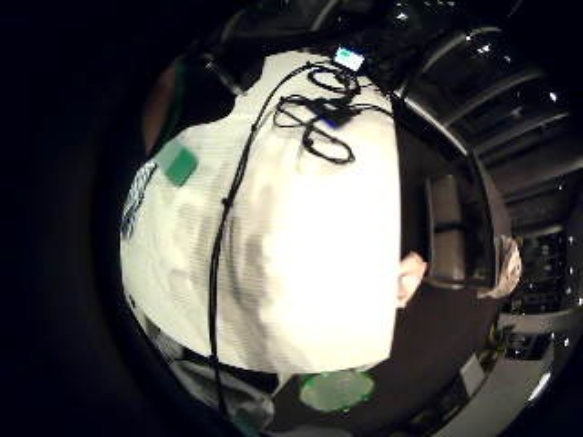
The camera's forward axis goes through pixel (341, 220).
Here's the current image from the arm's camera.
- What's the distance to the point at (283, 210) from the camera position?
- Approximately 17.6 centimetres
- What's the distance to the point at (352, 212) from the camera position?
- Approximately 20.9 centimetres
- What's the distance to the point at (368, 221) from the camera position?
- Approximately 21.6 centimetres
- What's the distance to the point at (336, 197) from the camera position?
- Approximately 20.5 centimetres
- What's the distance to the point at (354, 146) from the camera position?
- Approximately 23.9 centimetres
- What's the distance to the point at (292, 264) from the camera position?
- Approximately 16.8 centimetres
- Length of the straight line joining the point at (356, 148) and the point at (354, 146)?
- Approximately 0.5 centimetres
